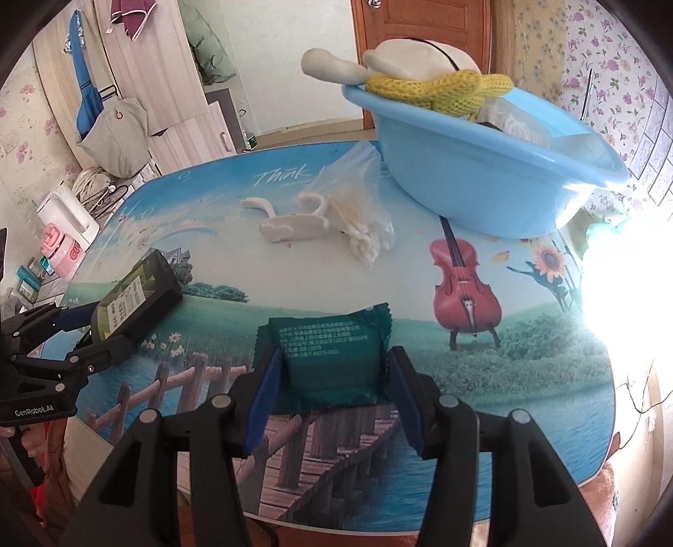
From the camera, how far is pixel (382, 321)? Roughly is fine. Roughly 13 cm
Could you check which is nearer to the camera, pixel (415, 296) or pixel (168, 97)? Pixel (415, 296)
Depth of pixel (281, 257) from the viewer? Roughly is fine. Roughly 18 cm
